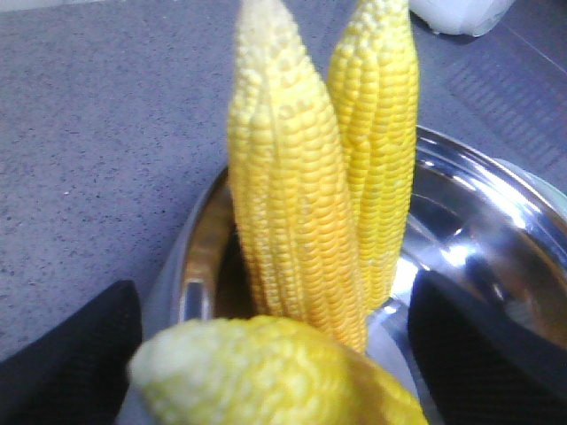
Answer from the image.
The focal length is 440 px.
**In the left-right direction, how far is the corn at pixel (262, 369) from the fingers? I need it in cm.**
Looks like 0.3 cm left.

